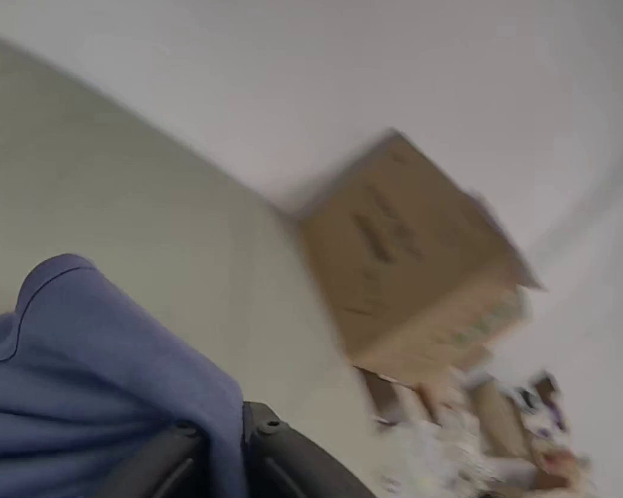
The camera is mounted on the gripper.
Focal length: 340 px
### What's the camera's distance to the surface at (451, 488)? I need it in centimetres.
Estimated at 75.4 centimetres.

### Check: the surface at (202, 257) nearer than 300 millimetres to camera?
no

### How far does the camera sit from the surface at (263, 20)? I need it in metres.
Looks like 0.776 metres.

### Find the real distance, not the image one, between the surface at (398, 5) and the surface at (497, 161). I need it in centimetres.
Estimated: 87.5 centimetres.

